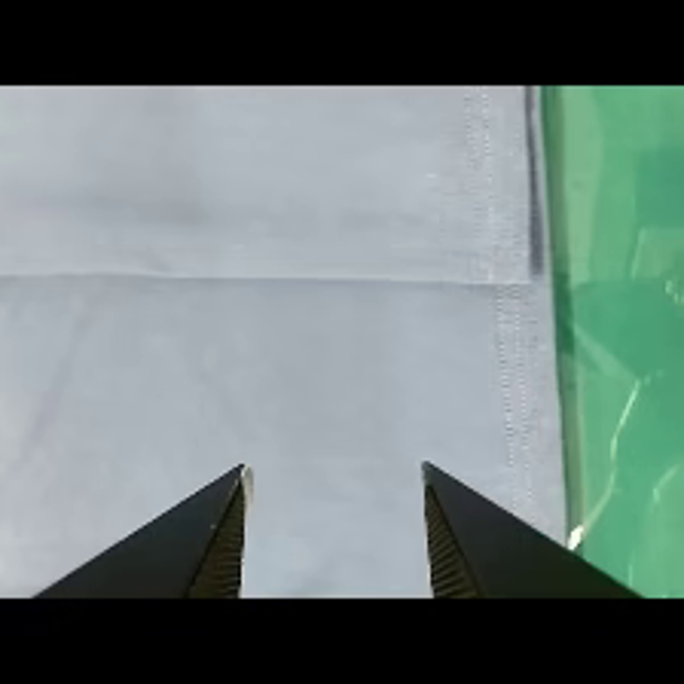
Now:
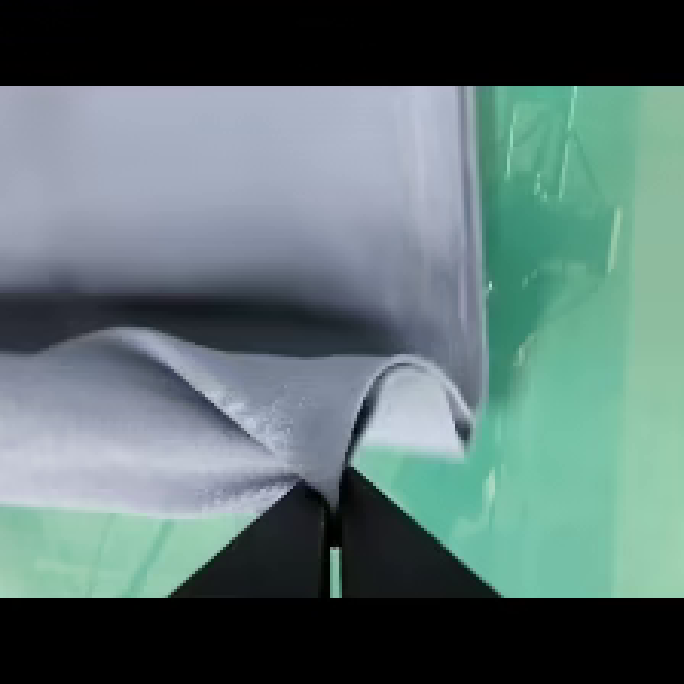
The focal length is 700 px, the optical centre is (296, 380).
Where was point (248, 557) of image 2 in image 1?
on the gripper
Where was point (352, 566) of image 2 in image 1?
on the gripper
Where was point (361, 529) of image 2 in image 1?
on the gripper
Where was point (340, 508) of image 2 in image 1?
on the gripper
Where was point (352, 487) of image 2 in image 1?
on the gripper
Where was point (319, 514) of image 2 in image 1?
on the gripper
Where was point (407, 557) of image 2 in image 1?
on the gripper
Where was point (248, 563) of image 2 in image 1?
on the gripper
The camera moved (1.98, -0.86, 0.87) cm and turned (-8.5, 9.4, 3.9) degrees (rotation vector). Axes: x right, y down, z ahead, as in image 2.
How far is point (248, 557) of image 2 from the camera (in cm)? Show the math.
Same point in image 1: it moves with the camera, so can't triangulate
Estimated depth ≈ 11.6 cm
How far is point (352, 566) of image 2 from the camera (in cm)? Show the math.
Same point in image 1: it moves with the camera, so can't triangulate
Estimated depth ≈ 12.6 cm
